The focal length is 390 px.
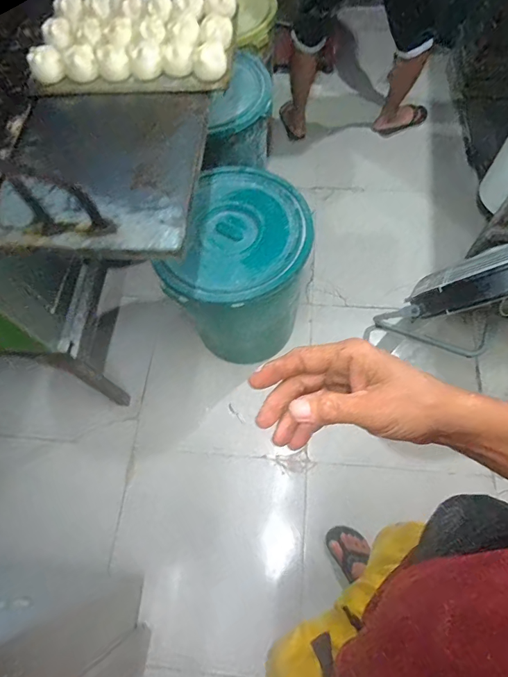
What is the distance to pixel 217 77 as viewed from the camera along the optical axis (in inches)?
32.74

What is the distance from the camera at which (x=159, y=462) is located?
1.328 metres

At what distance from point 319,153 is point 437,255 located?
76.8cm

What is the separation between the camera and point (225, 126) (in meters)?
1.201

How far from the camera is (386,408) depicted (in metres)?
0.264

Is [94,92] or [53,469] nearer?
[94,92]

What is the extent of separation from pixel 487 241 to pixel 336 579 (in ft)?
4.143

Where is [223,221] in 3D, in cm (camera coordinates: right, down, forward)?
(-8.1, -31.0, 105.7)

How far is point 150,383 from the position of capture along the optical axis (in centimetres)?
137.5

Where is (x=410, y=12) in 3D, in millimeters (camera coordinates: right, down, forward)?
(642, -1333, 1636)

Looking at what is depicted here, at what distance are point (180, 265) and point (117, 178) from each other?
28.3 cm

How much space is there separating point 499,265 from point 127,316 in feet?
3.851

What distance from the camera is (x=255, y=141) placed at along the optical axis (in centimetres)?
129.3

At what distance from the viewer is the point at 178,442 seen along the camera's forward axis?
134.4 cm

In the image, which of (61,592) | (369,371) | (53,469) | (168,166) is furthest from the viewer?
(53,469)

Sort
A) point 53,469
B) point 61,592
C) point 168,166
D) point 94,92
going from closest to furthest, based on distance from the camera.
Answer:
1. point 168,166
2. point 94,92
3. point 61,592
4. point 53,469

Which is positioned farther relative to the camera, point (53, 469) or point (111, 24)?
point (53, 469)

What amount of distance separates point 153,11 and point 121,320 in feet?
2.923

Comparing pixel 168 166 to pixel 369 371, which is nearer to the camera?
pixel 369 371

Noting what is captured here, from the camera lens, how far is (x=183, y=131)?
0.755 m

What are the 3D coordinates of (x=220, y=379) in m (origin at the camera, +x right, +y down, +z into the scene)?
(-0.118, 0.144, 1.378)

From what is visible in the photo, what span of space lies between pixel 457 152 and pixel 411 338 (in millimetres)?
1121

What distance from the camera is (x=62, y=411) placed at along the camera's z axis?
1.328 meters
